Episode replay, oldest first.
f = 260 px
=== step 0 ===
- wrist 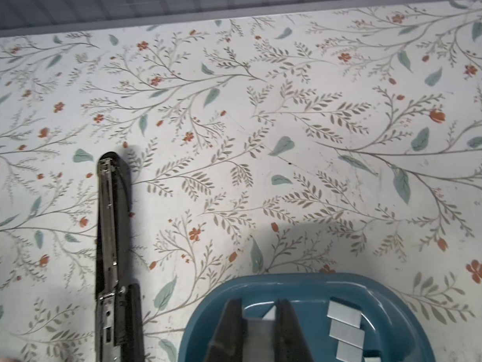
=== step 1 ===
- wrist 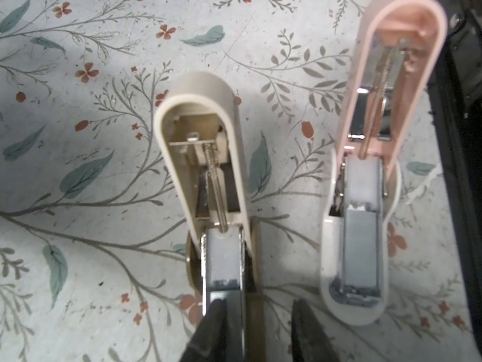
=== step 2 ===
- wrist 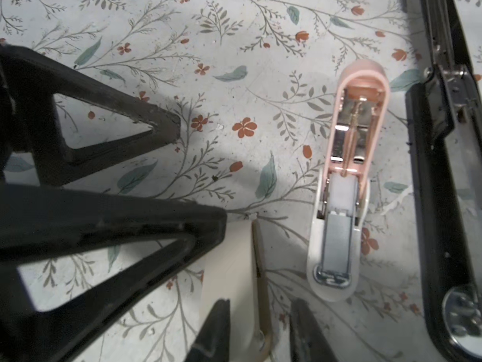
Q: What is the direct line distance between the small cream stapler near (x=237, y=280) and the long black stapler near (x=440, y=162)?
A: Approx. 0.127 metres.
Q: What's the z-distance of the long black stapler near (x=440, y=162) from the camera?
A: Approx. 0.142 metres.
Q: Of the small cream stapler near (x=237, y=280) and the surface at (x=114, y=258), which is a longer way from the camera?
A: The surface at (x=114, y=258).
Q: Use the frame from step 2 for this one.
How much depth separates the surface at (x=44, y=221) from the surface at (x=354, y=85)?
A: Approx. 0.047 metres.
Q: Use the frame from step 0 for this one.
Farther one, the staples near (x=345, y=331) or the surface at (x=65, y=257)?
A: The surface at (x=65, y=257).
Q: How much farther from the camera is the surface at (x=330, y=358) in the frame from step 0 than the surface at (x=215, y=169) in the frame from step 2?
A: 0.038 metres.
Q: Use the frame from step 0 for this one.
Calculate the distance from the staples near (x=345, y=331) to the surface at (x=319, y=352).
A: Approx. 0.027 metres.
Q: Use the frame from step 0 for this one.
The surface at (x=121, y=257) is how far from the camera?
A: Approx. 0.273 metres.
